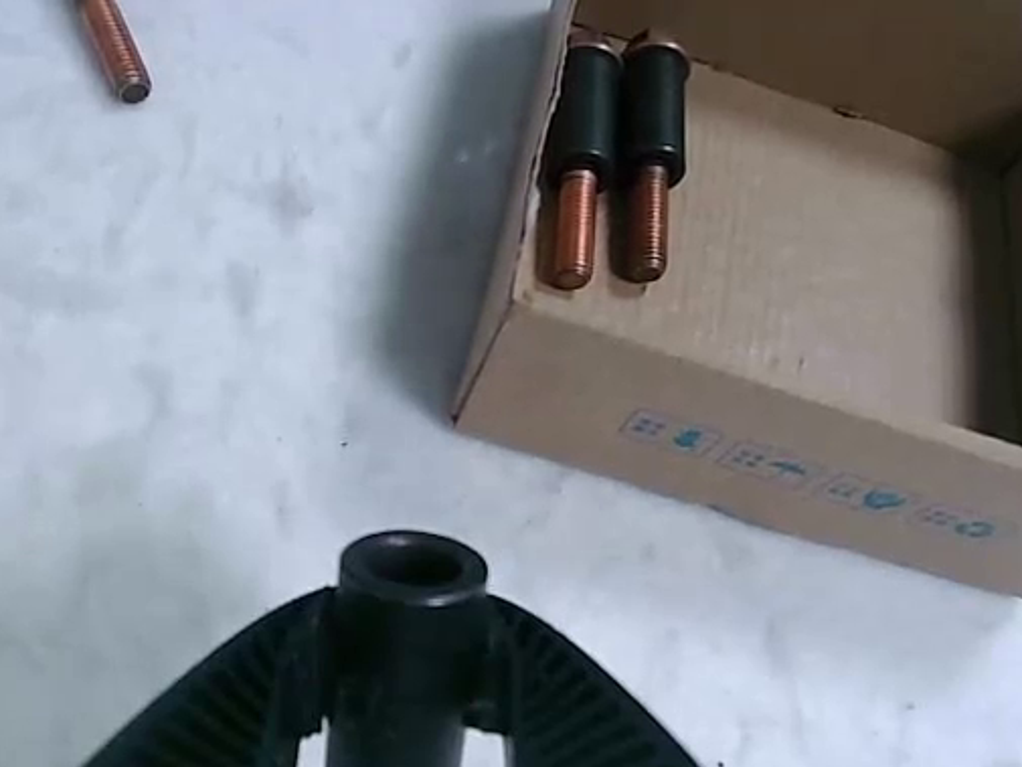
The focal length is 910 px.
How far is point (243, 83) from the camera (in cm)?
23.8
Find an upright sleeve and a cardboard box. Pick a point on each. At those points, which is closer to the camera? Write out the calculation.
Upright sleeve: pixel (403, 678), depth ≈ 12.1 cm
Cardboard box: pixel (741, 448), depth ≈ 19.0 cm
Comparison: 12.1 < 19.0
Closer to the camera: upright sleeve
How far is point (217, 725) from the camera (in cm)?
10.0
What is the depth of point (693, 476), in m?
0.204
